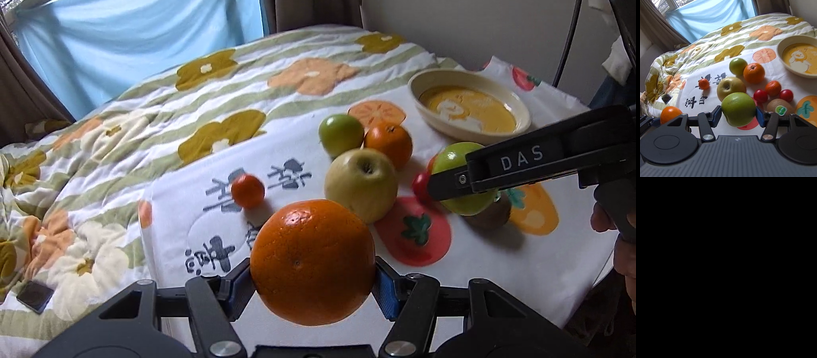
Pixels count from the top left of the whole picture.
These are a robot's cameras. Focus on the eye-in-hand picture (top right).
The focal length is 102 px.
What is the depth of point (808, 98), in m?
0.197
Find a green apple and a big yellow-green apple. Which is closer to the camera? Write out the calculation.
Green apple: pixel (738, 109), depth ≈ 11.8 cm
Big yellow-green apple: pixel (731, 86), depth ≈ 22.8 cm
Comparison: 11.8 < 22.8
Closer to the camera: green apple
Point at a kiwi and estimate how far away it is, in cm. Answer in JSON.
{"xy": [779, 107], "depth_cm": 18.0}
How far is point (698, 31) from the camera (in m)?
1.424
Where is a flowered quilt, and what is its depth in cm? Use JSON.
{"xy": [692, 54], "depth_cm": 99.3}
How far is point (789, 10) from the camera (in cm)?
103.0
